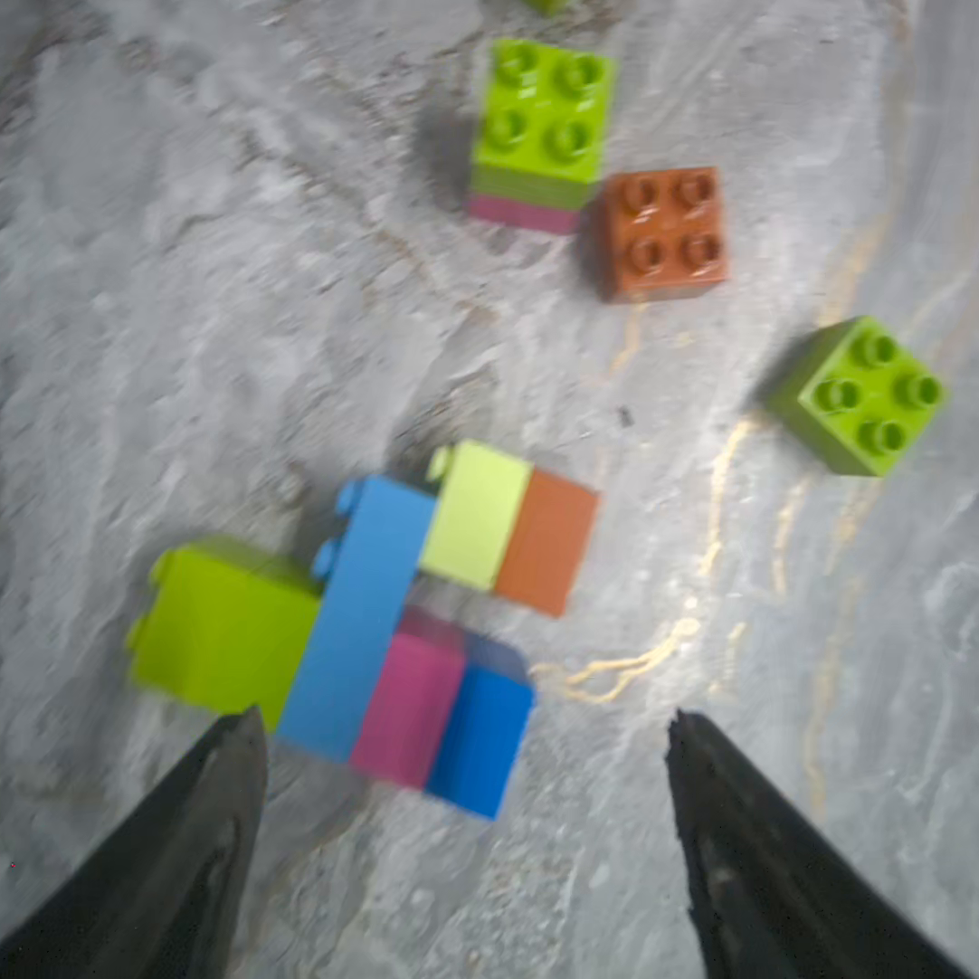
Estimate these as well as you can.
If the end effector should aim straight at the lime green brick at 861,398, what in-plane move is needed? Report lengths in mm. 110 mm to the right / 14 mm up
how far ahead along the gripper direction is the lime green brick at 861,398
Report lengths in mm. Approximately 89 mm
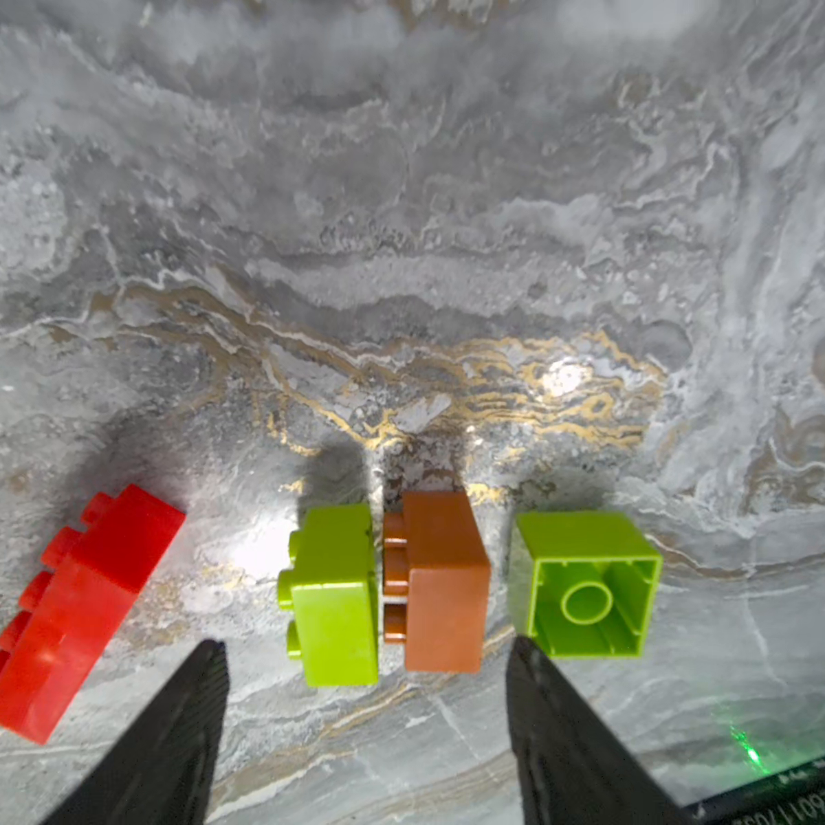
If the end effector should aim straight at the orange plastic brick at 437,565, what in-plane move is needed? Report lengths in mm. 15 mm to the right / 7 mm up
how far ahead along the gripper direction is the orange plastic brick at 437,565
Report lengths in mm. Approximately 20 mm
